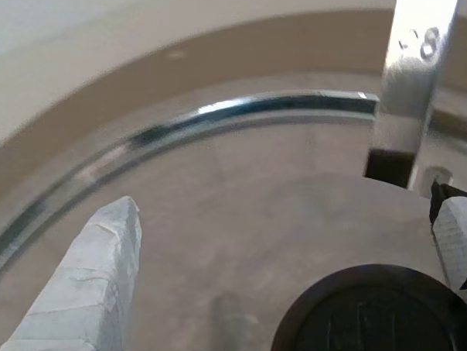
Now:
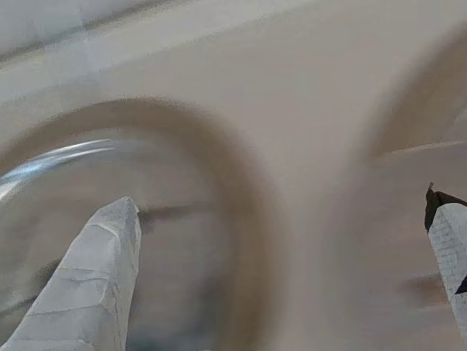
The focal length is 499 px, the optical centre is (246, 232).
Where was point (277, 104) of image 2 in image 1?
out of view
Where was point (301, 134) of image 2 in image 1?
out of view
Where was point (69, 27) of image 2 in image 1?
out of view
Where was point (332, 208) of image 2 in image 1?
out of view
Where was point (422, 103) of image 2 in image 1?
out of view
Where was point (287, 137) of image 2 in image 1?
out of view
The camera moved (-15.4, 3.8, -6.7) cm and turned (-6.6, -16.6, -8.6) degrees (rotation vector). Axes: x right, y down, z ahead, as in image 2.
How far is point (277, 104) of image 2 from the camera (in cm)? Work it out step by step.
Match in image 1: out of view, so can't triangulate
Depth ≈ 32.4 cm
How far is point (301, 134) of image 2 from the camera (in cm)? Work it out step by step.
Match in image 1: out of view, so can't triangulate
Depth ≈ 30.8 cm
